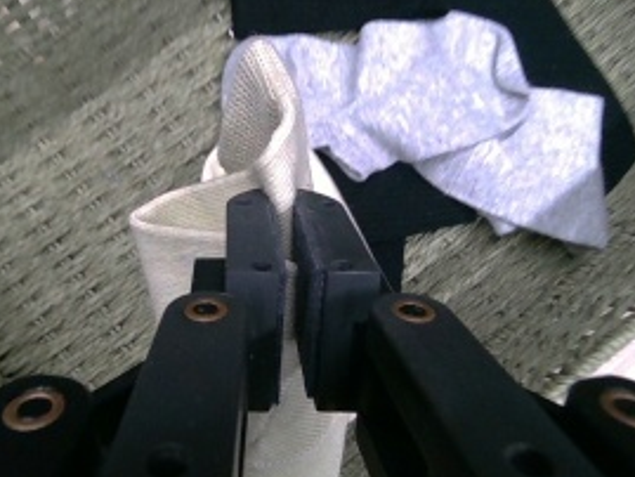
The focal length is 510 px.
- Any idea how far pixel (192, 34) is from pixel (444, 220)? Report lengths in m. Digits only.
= 0.15
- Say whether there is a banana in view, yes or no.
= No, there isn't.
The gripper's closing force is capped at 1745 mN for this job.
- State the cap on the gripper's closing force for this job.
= The closing force is capped at 1745 mN.
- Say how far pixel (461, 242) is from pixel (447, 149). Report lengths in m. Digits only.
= 0.05
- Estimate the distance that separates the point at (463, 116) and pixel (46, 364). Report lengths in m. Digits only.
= 0.22
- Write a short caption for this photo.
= A black gripper pinches a cream-coloured cloth over a woven surface, with grey and black fabric nearby.
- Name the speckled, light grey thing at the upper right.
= A crumpled piece of fabric
